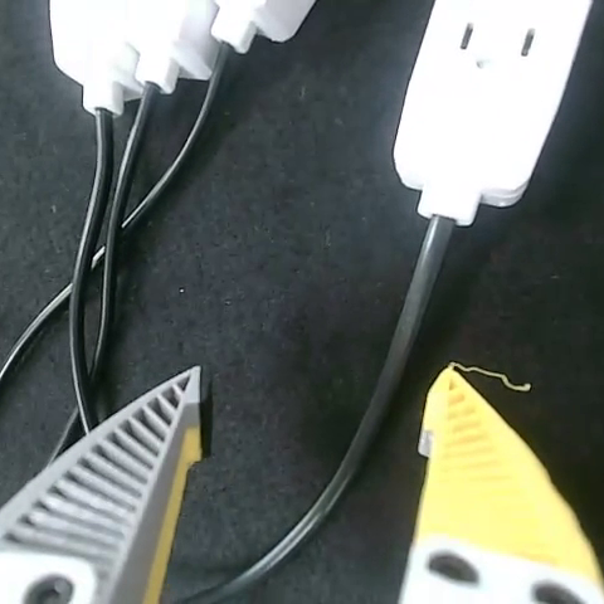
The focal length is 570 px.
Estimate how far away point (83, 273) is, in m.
0.164
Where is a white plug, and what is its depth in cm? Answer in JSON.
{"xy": [495, 57], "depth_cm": 12.2}
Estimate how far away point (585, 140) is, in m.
0.131
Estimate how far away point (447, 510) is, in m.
0.089
